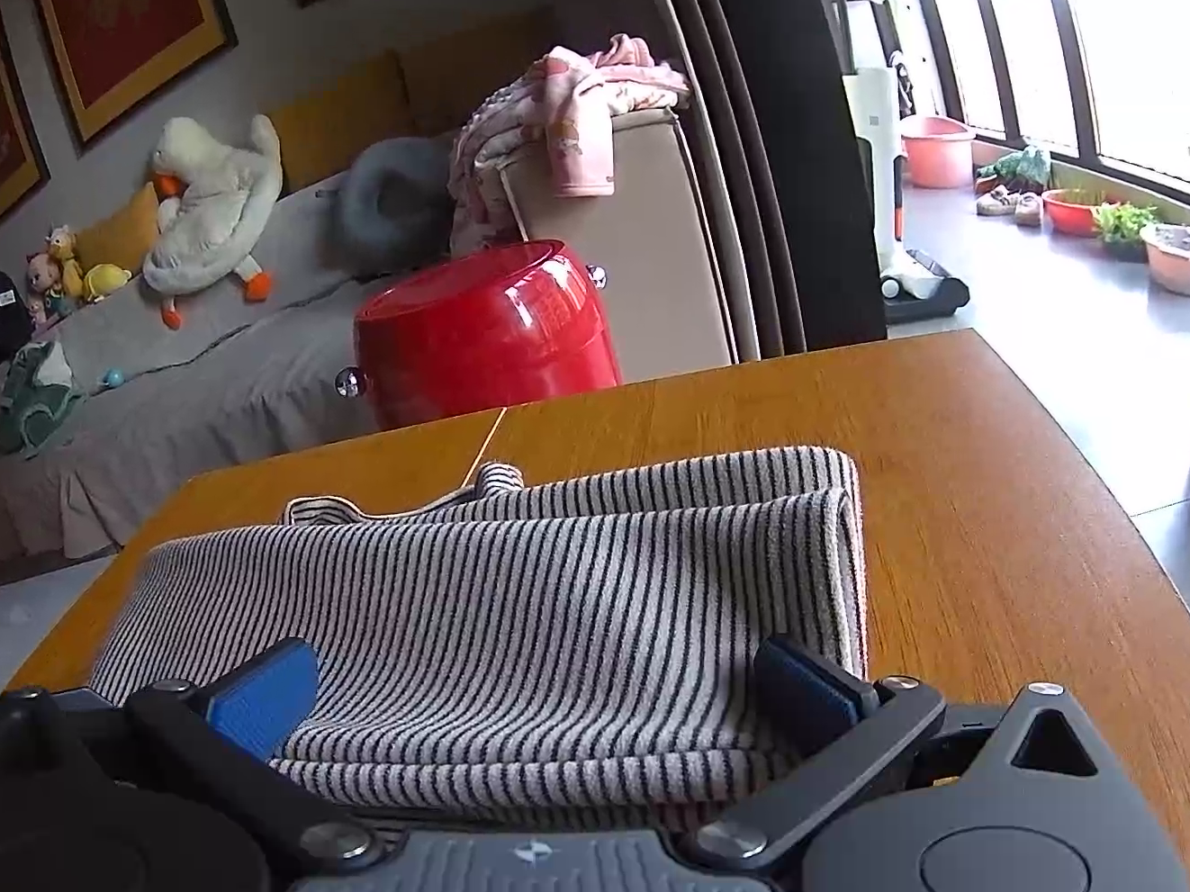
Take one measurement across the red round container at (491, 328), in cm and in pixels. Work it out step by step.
Real size ≈ 24.4 cm
Opposite edges: (355, 354), (602, 307)
Size in pixels = sqrt((602 - 355)^2 + (354 - 307)^2) = 251 px
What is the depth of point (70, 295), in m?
1.825
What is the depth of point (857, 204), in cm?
120.8
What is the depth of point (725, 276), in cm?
97.4
